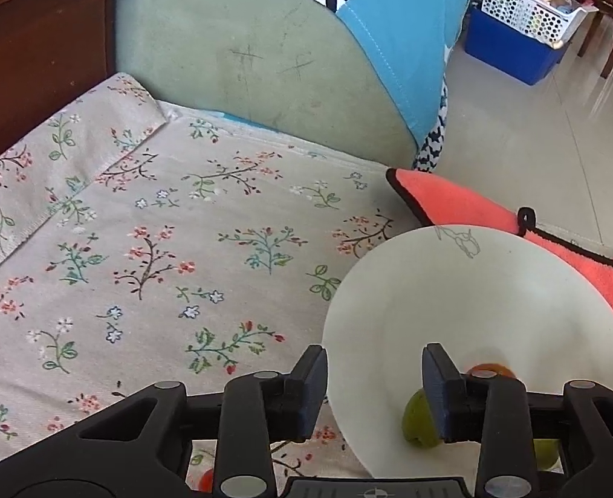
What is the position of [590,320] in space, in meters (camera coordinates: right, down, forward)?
(0.187, 0.049, 0.255)

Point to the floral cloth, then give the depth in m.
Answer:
(105, 253), 0.274 m

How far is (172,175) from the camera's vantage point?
1.122ft

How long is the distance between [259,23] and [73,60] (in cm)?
16.7

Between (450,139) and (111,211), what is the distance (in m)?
0.958

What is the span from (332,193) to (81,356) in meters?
0.221

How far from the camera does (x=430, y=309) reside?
10.36 inches

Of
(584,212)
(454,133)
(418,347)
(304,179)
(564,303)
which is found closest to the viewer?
(418,347)

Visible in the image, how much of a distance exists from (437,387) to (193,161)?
0.301 meters

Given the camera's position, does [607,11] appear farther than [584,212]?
Yes

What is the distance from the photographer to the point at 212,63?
380 mm

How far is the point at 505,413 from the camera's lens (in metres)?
0.079

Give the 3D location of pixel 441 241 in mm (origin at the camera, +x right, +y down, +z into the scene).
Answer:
(89, -5, 289)

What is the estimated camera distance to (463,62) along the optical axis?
1.504 meters

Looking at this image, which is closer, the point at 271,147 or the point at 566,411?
the point at 566,411

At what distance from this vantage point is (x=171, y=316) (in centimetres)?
24.9

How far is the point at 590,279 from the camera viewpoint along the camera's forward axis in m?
0.271

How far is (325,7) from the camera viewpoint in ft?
1.039
